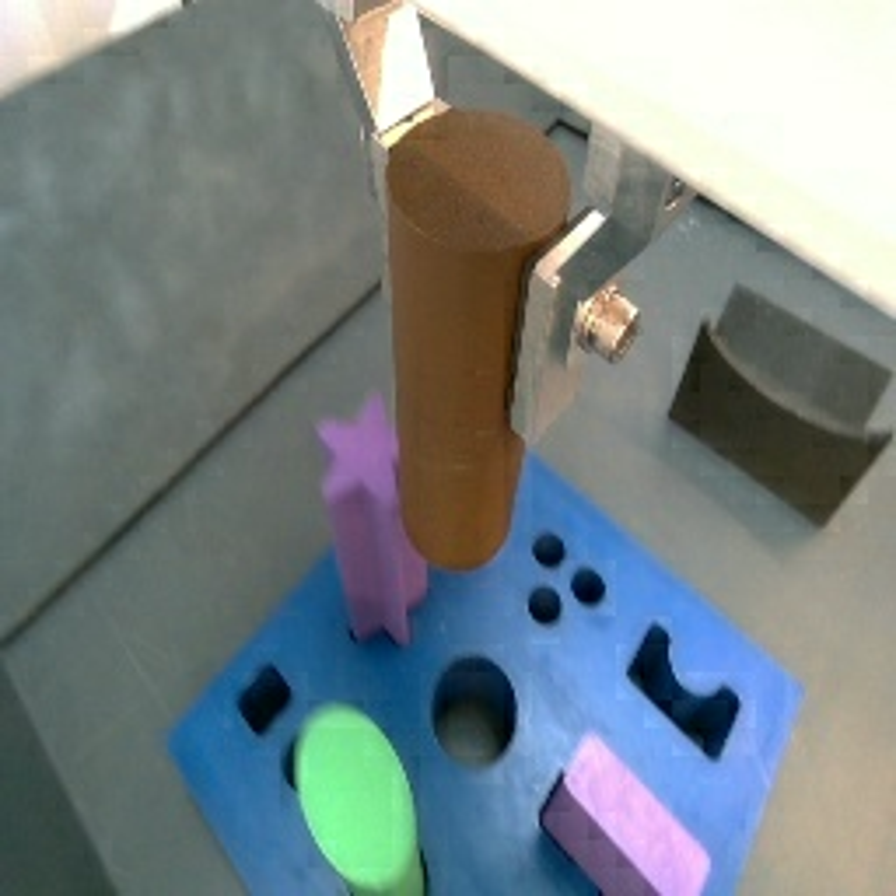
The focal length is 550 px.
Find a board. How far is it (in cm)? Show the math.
Pixel: (754, 687)
Edges: (222, 675), (789, 675)
Size in the image = 789 − 222 = 567 px
Actual size ≈ 29.0 cm
Depth = focal length × actual size / size in the image = 550 × 29.0 / 567 = 28.1 cm
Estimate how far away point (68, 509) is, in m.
0.355
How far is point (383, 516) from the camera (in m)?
0.215
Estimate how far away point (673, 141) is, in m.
0.070
